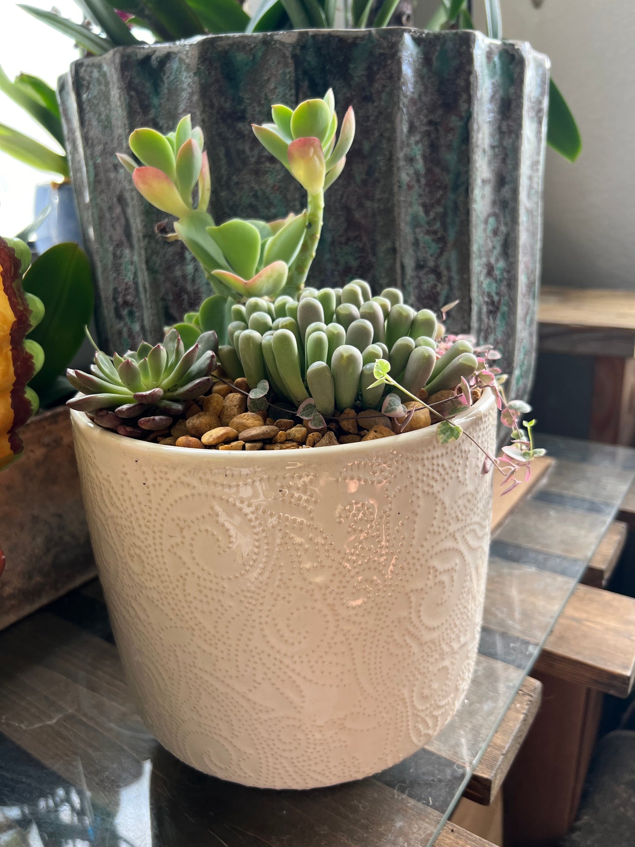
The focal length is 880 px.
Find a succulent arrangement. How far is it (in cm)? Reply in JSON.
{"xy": [284, 324], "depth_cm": 28.9}
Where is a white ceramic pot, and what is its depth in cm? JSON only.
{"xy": [293, 594], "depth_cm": 26.9}
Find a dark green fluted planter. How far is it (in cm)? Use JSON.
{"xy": [389, 187], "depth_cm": 39.5}
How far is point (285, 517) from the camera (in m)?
0.262
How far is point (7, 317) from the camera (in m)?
0.333
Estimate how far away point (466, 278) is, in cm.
41.0
